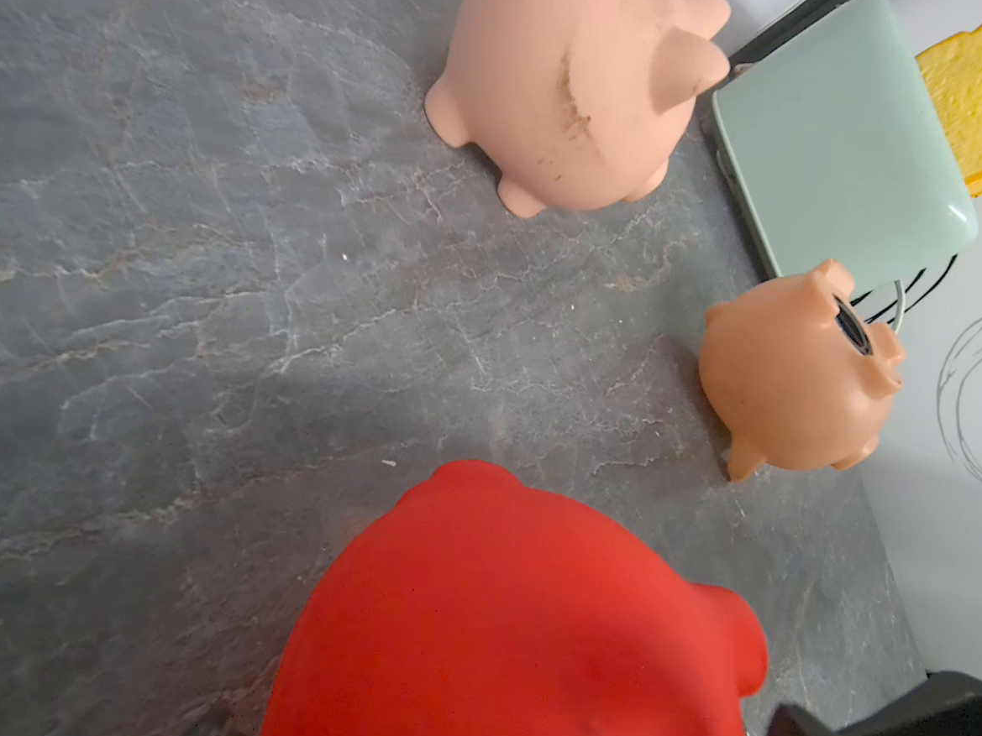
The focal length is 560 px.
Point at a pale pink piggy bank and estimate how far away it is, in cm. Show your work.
Location: (584, 59)
Edges: (463, 2), (681, 134)
Size in the image = √((681 - 463)² + (134 - 2)²) = 255 px
Actual size ≈ 10.5 cm
Distance from the camera = focal length × actual size / size in the image = 560 × 10.5 / 255 = 23.1 cm
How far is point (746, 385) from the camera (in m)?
0.35
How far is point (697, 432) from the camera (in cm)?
36.6
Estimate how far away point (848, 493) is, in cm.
57.7
